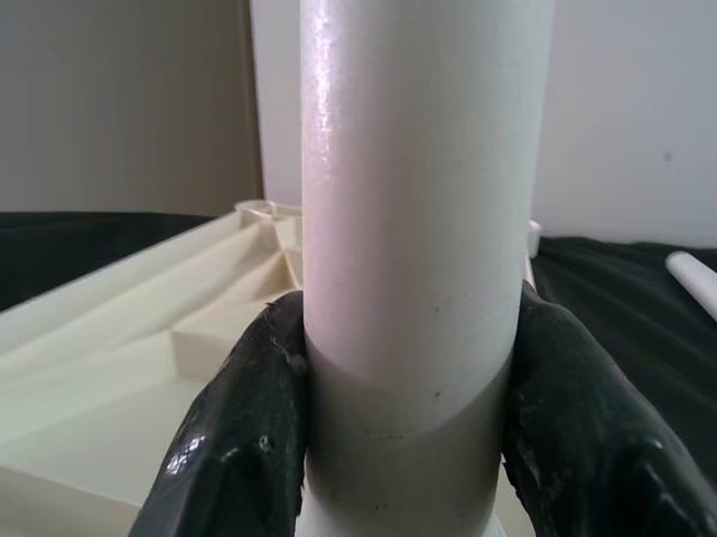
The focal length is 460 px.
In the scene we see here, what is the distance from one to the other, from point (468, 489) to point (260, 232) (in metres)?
0.466

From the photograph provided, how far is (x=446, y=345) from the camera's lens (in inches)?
2.46

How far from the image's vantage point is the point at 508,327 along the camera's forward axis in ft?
0.221

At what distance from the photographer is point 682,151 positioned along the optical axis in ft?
1.735

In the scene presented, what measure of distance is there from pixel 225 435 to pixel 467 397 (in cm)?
3.3

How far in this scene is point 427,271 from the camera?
0.060 metres

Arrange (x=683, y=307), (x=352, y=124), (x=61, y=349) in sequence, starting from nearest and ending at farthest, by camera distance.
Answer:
(x=352, y=124) → (x=61, y=349) → (x=683, y=307)

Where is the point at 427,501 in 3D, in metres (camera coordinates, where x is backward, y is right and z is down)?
(-0.070, 0.010, 0.037)

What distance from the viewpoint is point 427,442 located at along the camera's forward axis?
2.62 inches

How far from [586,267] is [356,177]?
51.2 centimetres

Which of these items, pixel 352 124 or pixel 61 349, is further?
pixel 61 349

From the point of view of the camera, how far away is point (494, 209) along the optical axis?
6.1 centimetres

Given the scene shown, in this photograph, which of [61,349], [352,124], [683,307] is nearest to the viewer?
[352,124]

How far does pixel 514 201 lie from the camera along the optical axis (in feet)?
0.207

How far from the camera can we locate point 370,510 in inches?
2.84

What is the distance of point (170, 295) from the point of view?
346 millimetres

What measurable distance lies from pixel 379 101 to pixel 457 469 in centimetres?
5.5

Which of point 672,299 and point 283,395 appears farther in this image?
point 672,299

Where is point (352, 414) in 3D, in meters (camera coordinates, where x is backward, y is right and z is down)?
(-0.068, -0.001, 0.023)

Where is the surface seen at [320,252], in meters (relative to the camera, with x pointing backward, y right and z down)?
(-0.067, -0.006, -0.002)

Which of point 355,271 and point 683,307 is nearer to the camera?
point 355,271

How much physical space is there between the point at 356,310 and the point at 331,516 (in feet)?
0.126
